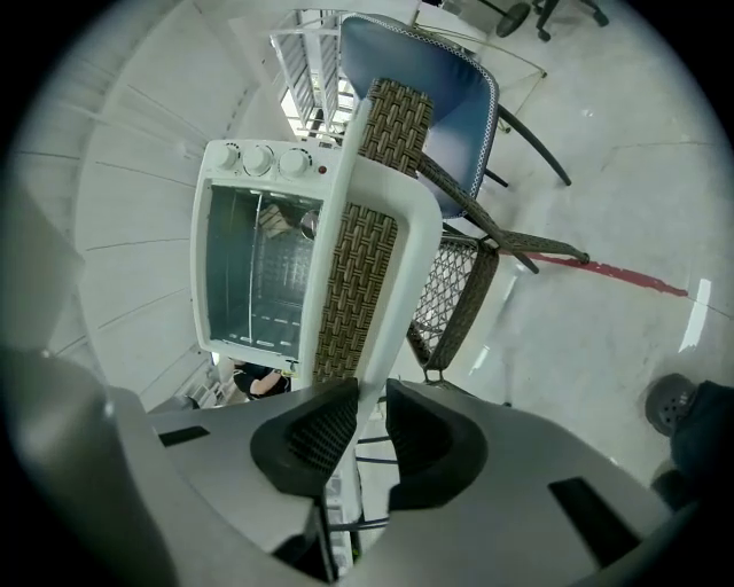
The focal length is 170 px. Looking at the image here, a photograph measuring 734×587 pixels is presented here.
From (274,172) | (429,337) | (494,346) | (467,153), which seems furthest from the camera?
(494,346)

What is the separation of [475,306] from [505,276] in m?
0.400

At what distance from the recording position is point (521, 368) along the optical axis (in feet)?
1.528

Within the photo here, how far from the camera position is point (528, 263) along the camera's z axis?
42.4 cm

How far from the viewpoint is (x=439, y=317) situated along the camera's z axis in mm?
479

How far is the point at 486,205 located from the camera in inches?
28.03

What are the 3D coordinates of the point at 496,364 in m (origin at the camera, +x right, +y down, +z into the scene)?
(0.496, 0.278, 0.564)

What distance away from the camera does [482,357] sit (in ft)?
2.070

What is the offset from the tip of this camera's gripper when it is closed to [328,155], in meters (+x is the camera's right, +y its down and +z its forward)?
(-0.052, -0.251, 0.099)

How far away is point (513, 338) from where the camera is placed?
524mm

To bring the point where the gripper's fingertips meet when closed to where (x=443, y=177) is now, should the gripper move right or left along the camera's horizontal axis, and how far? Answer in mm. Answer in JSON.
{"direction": "right", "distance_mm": 109}

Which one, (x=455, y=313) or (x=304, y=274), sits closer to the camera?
(x=455, y=313)

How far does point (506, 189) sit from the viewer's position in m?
0.611

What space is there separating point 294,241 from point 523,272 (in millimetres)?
802

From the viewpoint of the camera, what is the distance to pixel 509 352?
523mm

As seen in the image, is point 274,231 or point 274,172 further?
point 274,231

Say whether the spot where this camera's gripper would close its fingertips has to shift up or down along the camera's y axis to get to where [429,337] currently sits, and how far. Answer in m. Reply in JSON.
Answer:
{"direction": "down", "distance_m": 0.081}

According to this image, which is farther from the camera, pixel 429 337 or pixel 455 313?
pixel 429 337

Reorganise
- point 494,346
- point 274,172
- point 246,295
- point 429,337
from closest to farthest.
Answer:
point 274,172 < point 246,295 < point 429,337 < point 494,346

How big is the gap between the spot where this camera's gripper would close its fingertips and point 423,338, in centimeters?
46.2

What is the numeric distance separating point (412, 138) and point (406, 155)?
2.0cm

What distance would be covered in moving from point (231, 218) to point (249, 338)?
0.878 feet

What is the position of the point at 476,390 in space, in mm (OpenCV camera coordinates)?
(448, 409, 604)

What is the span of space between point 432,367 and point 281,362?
36.2 cm

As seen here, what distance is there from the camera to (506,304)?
0.581m

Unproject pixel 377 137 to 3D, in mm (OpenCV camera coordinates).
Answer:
(7, -148, 131)

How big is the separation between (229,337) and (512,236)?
66.1cm
